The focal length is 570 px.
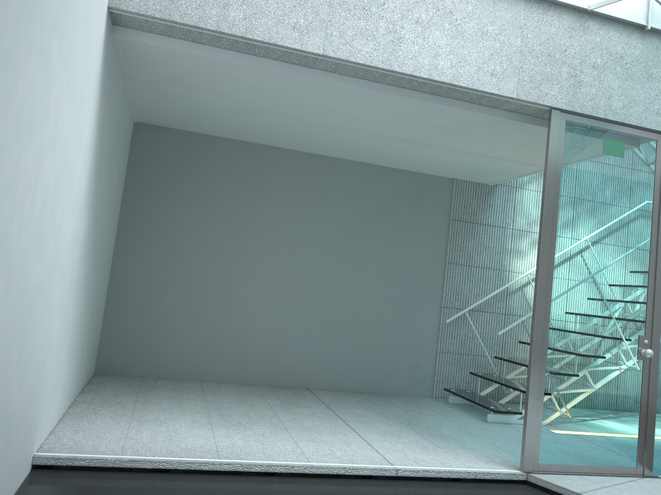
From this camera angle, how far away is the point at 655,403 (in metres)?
3.36

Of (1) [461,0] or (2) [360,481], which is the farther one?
(1) [461,0]

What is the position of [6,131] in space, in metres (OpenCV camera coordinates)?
(-0.84, -0.25, 1.48)

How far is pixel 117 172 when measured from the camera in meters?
3.98

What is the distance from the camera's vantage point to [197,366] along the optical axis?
15.1 ft

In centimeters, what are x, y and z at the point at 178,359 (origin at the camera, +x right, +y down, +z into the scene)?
(-121, 106, 456)

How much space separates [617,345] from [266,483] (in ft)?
7.02

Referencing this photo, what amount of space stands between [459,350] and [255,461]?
2893mm

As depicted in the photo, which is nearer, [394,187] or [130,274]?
[130,274]

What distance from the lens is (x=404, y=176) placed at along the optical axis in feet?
17.0

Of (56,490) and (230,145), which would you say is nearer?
(56,490)

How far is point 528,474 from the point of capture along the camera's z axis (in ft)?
10.1

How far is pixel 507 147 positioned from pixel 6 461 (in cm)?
345

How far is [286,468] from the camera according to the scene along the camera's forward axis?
2743mm

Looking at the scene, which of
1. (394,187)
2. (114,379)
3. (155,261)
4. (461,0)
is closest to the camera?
(461,0)

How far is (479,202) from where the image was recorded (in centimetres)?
536

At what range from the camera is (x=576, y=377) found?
3.24 metres

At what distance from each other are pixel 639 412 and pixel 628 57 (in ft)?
6.94

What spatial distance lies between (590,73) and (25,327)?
3.20 meters

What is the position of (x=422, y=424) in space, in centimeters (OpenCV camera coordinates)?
(64, 137, 398)

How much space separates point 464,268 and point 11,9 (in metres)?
4.46

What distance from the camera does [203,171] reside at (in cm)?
471

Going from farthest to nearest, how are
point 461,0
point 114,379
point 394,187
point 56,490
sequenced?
1. point 394,187
2. point 114,379
3. point 461,0
4. point 56,490
